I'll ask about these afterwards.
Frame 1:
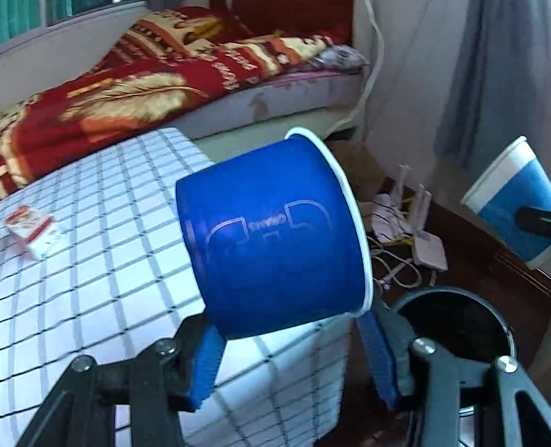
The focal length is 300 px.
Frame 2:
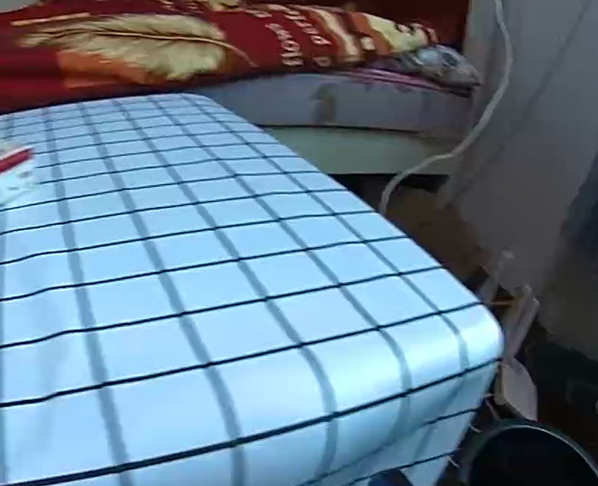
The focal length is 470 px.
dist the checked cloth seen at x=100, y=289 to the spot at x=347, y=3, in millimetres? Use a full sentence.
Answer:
The 3D distance between the checked cloth seen at x=100, y=289 and the spot at x=347, y=3 comes to 1320 mm.
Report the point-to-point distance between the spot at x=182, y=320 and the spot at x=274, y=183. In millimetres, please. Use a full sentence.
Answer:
A straight line from the spot at x=182, y=320 to the spot at x=274, y=183 would be 185 mm long.
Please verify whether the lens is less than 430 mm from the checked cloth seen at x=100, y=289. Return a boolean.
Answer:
true
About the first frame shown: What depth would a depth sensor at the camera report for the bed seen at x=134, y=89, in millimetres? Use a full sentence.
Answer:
The camera depth at the bed seen at x=134, y=89 is 580 mm.
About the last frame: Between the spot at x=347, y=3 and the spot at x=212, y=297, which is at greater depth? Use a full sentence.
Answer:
For the spot at x=347, y=3 versus the spot at x=212, y=297, the deeper object is the spot at x=347, y=3.
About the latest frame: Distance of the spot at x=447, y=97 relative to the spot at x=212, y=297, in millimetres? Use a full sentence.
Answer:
As the crow flies, the spot at x=212, y=297 to the spot at x=447, y=97 is 921 mm.
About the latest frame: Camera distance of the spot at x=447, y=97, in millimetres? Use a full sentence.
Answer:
From where the picture was taken, the spot at x=447, y=97 is about 991 mm away.
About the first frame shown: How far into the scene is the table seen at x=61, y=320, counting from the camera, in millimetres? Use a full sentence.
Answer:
The camera depth at the table seen at x=61, y=320 is 211 mm.
